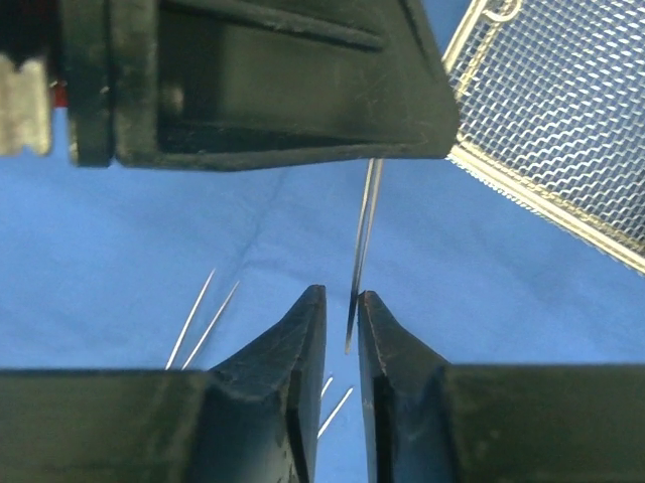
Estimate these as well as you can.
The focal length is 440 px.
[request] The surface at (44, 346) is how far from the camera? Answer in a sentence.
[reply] It's roughly 29.9cm from the lens.
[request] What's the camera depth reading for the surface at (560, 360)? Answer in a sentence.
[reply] The camera is 28.1cm from the surface at (560, 360).
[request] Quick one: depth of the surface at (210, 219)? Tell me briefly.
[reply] Around 28.1cm.
